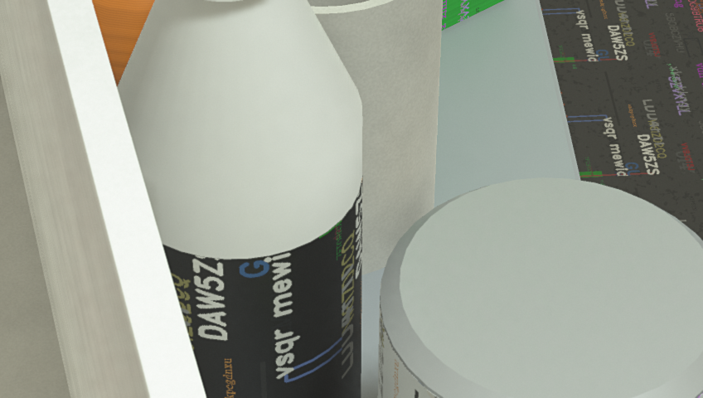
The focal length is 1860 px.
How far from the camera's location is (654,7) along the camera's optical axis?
216.2cm

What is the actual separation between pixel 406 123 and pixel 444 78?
99mm

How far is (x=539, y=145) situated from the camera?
0.584m

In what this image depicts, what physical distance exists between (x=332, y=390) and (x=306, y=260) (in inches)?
1.89

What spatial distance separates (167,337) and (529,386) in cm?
15.3

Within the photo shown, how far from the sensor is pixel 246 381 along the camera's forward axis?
16.63 inches

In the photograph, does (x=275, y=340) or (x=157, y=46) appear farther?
(x=275, y=340)

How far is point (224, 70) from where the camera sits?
0.375 metres

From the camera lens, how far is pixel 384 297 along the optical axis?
386mm

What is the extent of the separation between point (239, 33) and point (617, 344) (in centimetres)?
9.8

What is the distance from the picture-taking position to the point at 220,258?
1.299 feet

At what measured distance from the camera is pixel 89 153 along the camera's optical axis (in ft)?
0.814

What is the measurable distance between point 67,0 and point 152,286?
6.1 cm

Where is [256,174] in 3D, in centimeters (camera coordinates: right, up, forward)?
(-2.0, 0.5, 38.3)

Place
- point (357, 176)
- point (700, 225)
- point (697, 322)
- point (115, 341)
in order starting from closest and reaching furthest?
point (115, 341)
point (697, 322)
point (357, 176)
point (700, 225)

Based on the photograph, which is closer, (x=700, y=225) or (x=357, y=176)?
(x=357, y=176)

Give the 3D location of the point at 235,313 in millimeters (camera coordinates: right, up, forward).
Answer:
(-25, -25, 407)

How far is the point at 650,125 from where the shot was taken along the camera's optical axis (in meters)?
2.006

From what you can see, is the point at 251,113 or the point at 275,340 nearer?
the point at 251,113

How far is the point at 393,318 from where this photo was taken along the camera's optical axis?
1.248 feet

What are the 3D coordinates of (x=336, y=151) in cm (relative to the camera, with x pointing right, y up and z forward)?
(-0.3, 1.0, 39.2)

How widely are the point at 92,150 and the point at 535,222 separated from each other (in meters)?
0.167

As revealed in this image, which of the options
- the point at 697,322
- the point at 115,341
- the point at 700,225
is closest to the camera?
the point at 115,341
